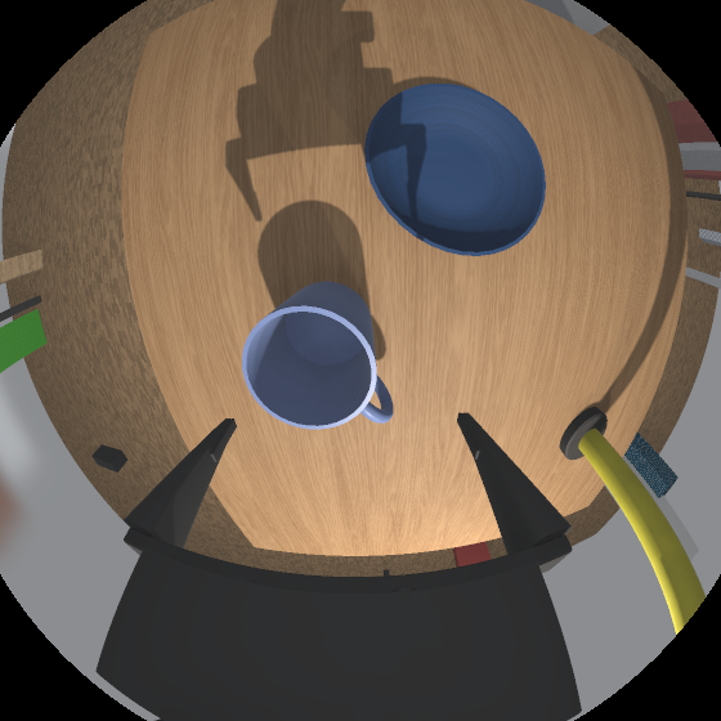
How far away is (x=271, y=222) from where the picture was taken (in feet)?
0.622

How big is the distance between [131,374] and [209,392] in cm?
176.1

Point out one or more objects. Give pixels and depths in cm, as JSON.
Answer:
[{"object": "bowl", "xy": [455, 169], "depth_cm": 16.4}, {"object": "mug", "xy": [316, 359], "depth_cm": 23.9}]

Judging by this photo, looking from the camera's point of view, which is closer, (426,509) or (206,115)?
(206,115)

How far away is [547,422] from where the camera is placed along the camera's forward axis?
0.916 ft

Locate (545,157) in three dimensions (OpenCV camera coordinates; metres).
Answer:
(0.177, -0.194, 0.150)

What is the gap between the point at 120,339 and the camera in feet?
3.959

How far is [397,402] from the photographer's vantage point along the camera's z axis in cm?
26.3

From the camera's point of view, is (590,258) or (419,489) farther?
(419,489)

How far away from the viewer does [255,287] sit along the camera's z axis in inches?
8.42

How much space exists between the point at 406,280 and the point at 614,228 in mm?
271

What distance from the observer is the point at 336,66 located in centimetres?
12.2

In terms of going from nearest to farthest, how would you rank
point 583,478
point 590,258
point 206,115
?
point 206,115
point 590,258
point 583,478

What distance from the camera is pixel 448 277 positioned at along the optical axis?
8.22 inches

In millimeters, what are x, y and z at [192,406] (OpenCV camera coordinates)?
(-207, 56, 272)

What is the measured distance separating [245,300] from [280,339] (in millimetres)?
54

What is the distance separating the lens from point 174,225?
0.604 ft

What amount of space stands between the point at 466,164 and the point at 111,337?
2.074 meters
